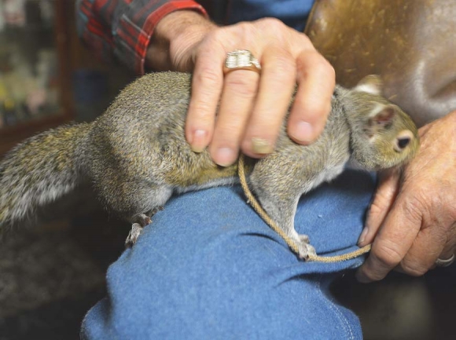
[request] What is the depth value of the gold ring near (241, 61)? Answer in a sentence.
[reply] Along the camera's viewing axis, the gold ring near (241, 61) is 48.2 centimeters out.
